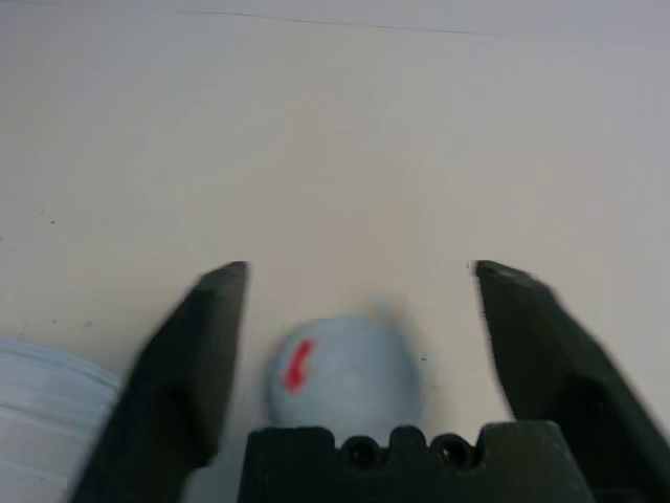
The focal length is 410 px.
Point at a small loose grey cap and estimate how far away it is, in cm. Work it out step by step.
Location: (345, 371)
Edges: (265, 371), (422, 375)
Apparent span = √((422 − 265)² + (375 − 371)²) = 157 px
Physical span ≈ 5.9 cm
Distance from the camera = focal length × physical span / apparent span = 410 × 5.9 / 157 = 15.4 cm
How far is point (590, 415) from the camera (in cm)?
7.5
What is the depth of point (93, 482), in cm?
6.2
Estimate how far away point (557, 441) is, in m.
0.060
